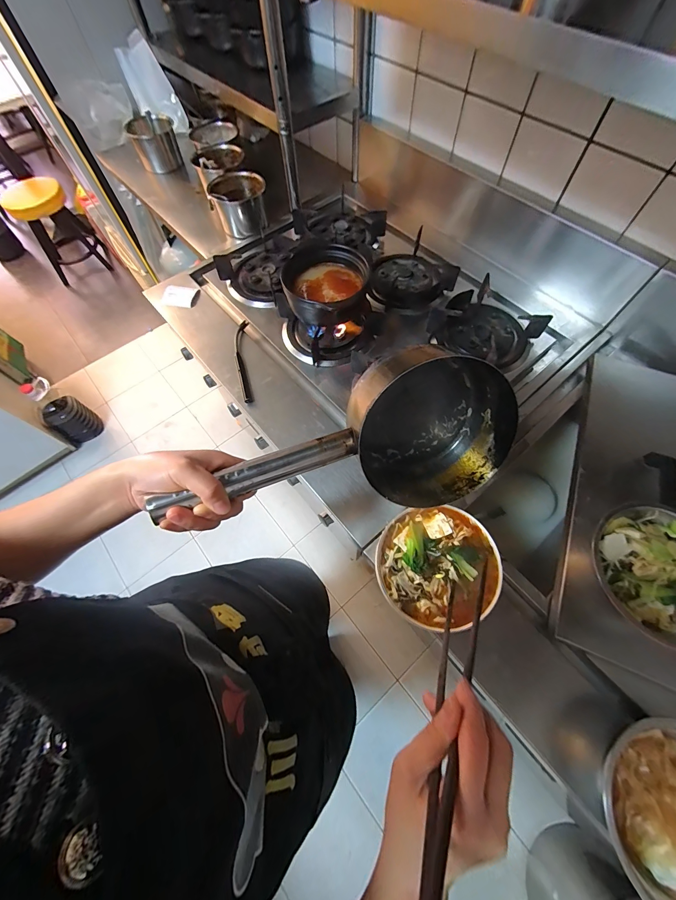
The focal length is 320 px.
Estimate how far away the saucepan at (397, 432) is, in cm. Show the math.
Edge pixels: (228, 498), (442, 350)
Physical size ≈ 29.8 cm
Size in pixels = sqrt((442 - 228)^2 + (498 - 350)^2) = 260 px
Distance = focal length * physical size / size in pixels = 320 * 29.8 / 260 = 36.7 cm
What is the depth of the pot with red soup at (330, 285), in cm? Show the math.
Edge pixels: (280, 276), (369, 276)
Physical size ≈ 18.8 cm
Size in pixels = 369 - 280 = 89 px
Distance = focal length * physical size / size in pixels = 320 * 18.8 / 89 = 67.6 cm
